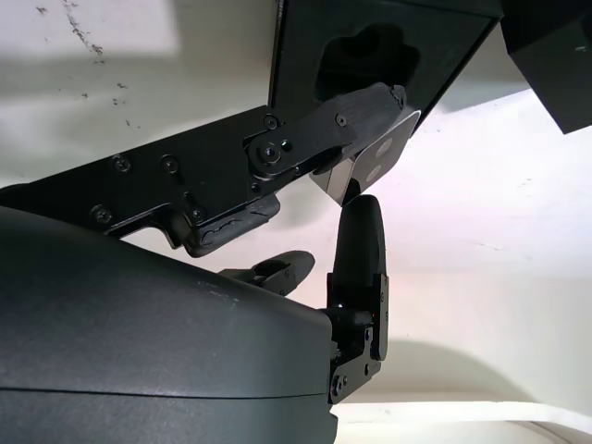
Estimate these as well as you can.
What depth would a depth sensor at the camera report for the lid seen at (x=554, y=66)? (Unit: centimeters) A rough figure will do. The lid seen at (x=554, y=66) sits about 16 cm away.
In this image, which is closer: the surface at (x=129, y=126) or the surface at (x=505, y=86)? Closer: the surface at (x=505, y=86)
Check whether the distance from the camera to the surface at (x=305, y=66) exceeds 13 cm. yes
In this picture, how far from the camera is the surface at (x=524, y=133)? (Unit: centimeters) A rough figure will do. Depth: 28 cm.
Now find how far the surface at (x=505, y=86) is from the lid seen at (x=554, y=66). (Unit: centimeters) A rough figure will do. That's roughly 7 cm.
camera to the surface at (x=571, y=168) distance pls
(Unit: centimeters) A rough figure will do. It's roughly 33 cm from the lens.
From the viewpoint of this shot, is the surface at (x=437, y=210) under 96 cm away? yes
